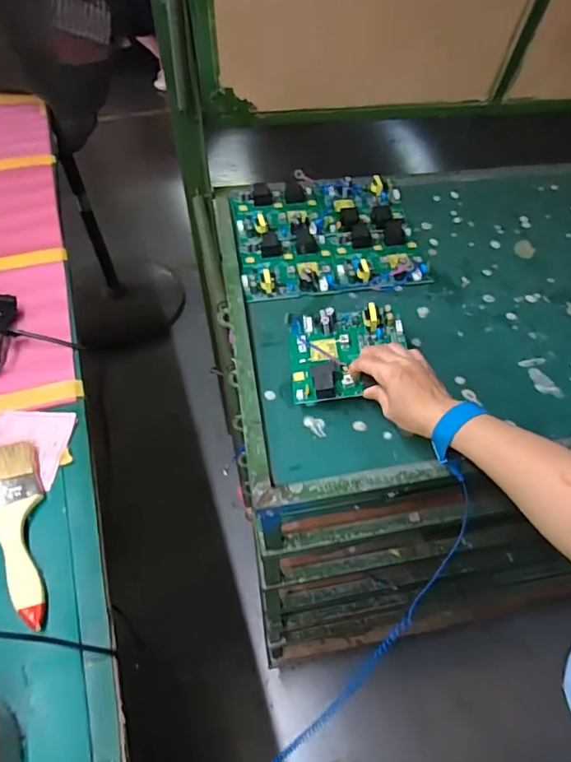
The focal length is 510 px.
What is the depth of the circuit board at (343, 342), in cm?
56.1
